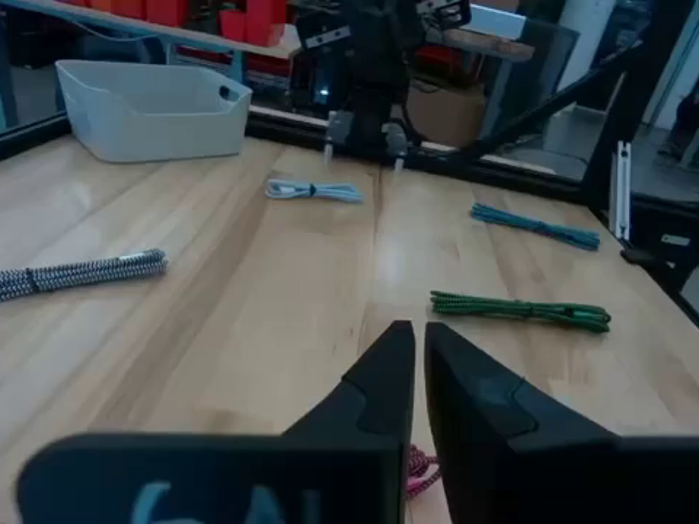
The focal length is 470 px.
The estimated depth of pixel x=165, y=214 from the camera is 46.2 cm.
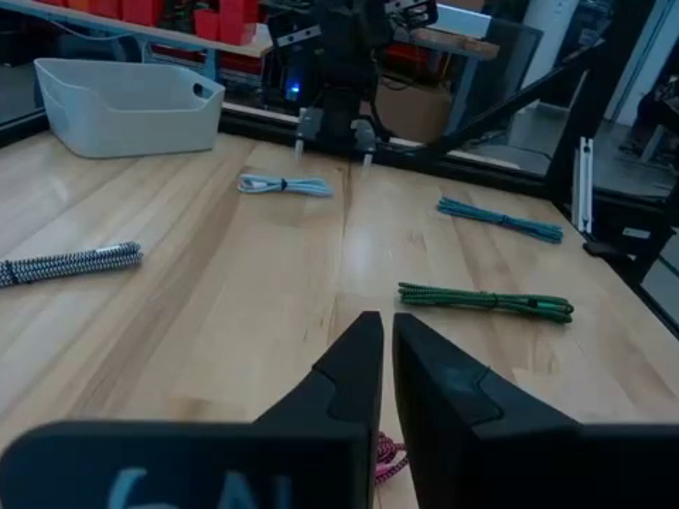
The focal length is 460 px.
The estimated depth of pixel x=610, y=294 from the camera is 48.7 cm.
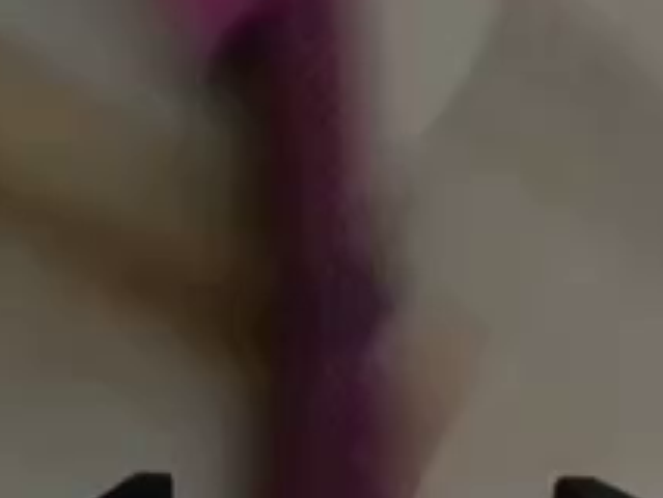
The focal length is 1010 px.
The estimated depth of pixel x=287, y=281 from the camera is 13.4 cm.
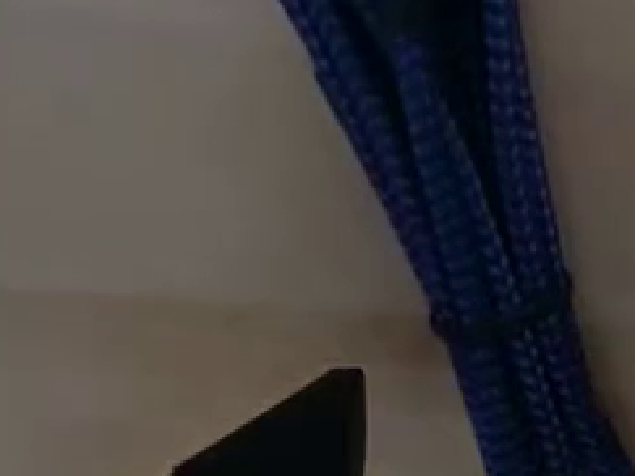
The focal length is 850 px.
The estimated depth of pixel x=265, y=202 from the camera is 11.2 cm.
